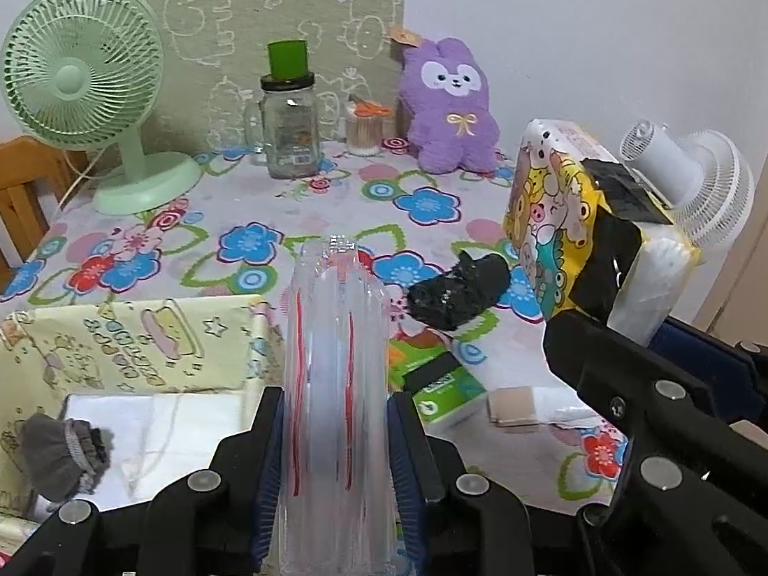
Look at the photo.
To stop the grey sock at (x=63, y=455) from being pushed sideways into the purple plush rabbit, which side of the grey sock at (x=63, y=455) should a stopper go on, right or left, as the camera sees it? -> right
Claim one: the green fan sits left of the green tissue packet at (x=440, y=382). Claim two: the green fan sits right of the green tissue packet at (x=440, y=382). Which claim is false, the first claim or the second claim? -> the second claim
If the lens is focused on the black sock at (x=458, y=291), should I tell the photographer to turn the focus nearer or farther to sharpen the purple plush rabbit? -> farther
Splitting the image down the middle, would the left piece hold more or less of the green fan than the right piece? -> more
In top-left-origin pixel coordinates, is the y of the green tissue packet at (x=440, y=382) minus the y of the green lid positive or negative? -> positive
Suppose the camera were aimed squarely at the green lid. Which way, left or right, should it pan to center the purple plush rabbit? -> right
